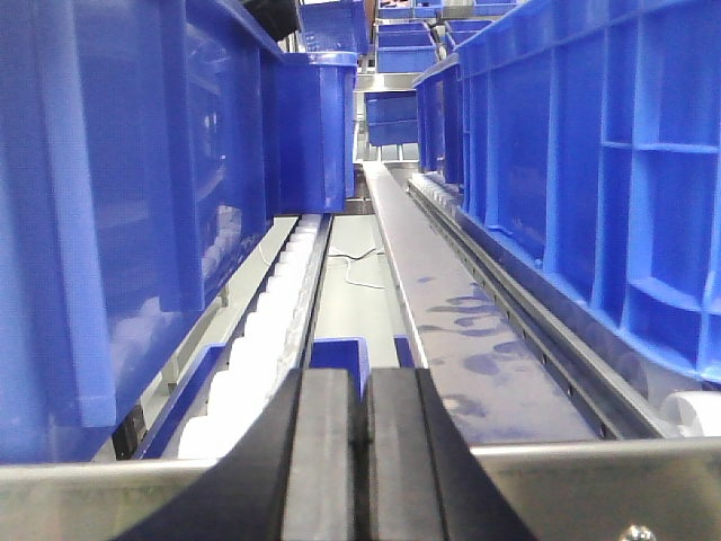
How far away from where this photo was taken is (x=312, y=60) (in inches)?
22.22

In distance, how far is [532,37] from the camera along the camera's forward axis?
1.055 ft

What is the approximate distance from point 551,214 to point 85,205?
25.1 cm

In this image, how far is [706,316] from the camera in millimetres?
187

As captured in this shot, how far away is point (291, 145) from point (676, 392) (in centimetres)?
45.7

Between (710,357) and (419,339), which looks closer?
(710,357)

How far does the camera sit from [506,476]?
14.4cm

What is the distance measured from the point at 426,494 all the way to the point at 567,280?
25.2 centimetres

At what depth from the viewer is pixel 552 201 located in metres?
0.32

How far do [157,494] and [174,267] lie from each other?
0.11 m

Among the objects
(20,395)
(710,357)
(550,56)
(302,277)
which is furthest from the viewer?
(302,277)

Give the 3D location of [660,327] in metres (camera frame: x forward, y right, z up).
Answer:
(0.204, 0.114, -0.030)

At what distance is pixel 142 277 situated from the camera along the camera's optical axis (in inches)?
8.34

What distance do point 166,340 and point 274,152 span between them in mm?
321

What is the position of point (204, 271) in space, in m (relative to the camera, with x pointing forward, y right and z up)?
(0.292, -0.074, -0.013)

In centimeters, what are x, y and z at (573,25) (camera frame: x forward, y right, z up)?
(25.7, 10.4, 10.1)

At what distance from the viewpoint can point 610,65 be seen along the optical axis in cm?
22.7

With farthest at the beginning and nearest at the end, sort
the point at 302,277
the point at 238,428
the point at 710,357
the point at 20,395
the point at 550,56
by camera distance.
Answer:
the point at 302,277
the point at 550,56
the point at 238,428
the point at 710,357
the point at 20,395

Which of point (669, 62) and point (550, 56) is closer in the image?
point (669, 62)

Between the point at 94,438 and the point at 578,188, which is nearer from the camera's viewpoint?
the point at 94,438

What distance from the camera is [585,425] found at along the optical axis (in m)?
0.21

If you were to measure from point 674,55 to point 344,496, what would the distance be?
0.20 metres

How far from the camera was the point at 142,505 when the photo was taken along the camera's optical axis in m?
0.14
